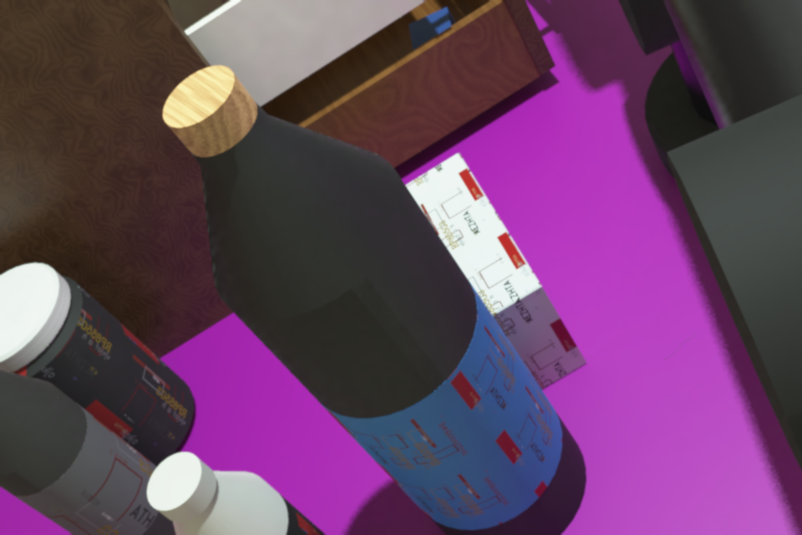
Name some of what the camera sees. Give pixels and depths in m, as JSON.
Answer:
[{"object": "bottle", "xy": [374, 316], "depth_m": 0.428}]

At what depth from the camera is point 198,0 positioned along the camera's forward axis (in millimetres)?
838

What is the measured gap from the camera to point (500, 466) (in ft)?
1.700

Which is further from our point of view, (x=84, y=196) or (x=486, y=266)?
(x=84, y=196)

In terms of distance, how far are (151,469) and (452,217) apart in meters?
0.236

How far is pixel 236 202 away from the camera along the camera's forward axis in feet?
1.324

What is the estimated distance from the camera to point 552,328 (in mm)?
603

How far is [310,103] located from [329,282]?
48.5 centimetres

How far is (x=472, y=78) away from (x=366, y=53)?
0.494 feet

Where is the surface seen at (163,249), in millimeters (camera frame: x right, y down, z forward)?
(-160, -12, 737)

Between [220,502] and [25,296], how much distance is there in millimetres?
218

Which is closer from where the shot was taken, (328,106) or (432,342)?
(432,342)

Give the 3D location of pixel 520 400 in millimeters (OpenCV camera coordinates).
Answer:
(57, 63, 516)

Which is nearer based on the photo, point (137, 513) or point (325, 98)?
point (137, 513)

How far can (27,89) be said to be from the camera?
0.634 metres

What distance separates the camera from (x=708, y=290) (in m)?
0.626

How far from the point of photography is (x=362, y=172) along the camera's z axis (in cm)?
42.4

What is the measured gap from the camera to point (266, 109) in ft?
2.944
